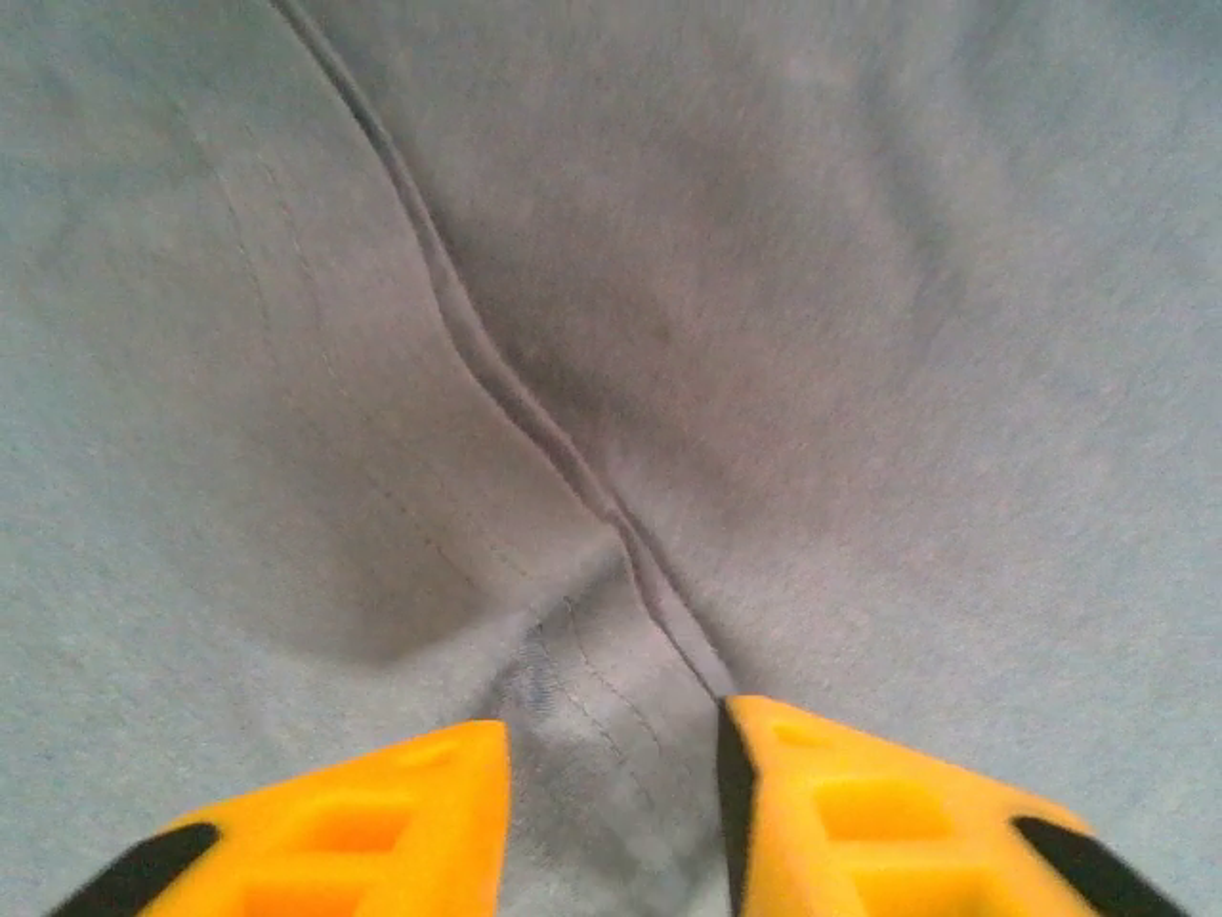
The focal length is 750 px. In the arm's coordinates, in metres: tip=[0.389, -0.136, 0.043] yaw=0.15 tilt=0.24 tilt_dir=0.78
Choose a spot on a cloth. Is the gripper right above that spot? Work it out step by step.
Cloth: pixel (478, 354)
Going straight down, the gripper lands at: (584, 647)
Gap right in the picture ~ -0.013 m
Gap up in the picture ~ 0.044 m
Picture right, in the arm's axes = (cos(yaw), sin(yaw)) = (cos(0.15), sin(0.15)) = (0.989, 0.149)
Picture up, in the arm's axes = (-sin(yaw), cos(yaw)) = (-0.149, 0.989)
Move = gap right * picture right + gap up * picture up = -0.013 * (0.989, 0.149) + 0.044 * (-0.149, 0.989) = (-0.019, 0.042) m
New position = tip + move = (0.389, -0.136) + (-0.019, 0.042) = (0.370, -0.094) m
Length of the move = sqrt((-0.019)**2 + 0.042**2) = 0.046 m
Lined up (within 0.02 m)? 0.046 >= 0.02, so no
